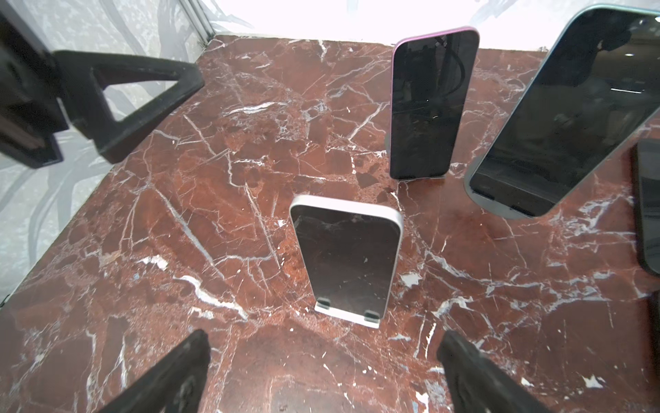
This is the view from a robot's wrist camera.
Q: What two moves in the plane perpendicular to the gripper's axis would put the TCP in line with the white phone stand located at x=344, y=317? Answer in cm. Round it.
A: Aligning the claw with the white phone stand located at x=344, y=317 in the tool frame takes 3 centimeters right and 12 centimeters down.
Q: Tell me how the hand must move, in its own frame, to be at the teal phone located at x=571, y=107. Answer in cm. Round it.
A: The hand-frame displacement from the fingertips to the teal phone located at x=571, y=107 is 19 centimeters right, 7 centimeters up and 12 centimeters forward.
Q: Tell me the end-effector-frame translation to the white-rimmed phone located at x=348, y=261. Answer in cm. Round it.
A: The fingertips will meet the white-rimmed phone located at x=348, y=261 after a gripper-frame move of 2 centimeters right, 2 centimeters down and 7 centimeters forward.
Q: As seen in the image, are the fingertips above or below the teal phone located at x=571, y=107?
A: The fingertips appear below the teal phone located at x=571, y=107 in the image.
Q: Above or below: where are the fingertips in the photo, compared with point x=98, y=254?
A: The fingertips appear below point x=98, y=254 in the photo.
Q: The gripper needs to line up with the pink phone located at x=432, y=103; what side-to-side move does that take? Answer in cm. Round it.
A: For the pink phone located at x=432, y=103: 11 centimeters right.
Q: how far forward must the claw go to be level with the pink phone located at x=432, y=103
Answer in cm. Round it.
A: The pink phone located at x=432, y=103 is 19 centimeters ahead.
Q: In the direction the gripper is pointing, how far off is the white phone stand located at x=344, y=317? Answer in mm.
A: Around 109 millimeters to go.
